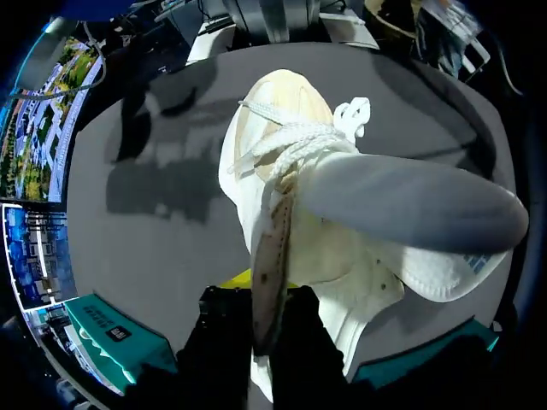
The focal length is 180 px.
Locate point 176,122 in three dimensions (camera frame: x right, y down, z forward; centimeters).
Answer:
(-16.5, -14.9, 28.0)

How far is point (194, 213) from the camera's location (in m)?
0.262

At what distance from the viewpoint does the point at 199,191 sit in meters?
0.262

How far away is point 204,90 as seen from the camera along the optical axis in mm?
273

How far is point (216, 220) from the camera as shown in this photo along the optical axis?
0.835 feet

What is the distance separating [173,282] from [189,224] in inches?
4.48

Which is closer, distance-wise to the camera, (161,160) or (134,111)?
(161,160)

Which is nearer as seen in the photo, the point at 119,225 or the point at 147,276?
the point at 147,276

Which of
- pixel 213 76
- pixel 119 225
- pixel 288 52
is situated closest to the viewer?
pixel 288 52

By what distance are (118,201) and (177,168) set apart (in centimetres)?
19.1

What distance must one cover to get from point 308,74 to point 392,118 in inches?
6.11

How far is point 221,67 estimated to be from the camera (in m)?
0.270

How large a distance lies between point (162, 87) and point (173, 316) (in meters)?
0.487

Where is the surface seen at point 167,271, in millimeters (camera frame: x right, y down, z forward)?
(-175, 120, 269)

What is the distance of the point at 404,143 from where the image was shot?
0.207 meters

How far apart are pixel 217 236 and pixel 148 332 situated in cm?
32.0

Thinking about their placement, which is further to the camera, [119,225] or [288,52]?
[119,225]

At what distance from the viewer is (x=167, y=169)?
277 mm

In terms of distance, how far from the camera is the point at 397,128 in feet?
0.687

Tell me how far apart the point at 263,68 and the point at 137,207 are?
1.148 feet

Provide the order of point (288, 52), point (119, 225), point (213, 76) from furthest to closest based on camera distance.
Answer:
point (119, 225)
point (213, 76)
point (288, 52)

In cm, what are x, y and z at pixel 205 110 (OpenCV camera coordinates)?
(-10.4, -16.0, 26.9)

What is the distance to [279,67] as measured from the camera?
248 millimetres
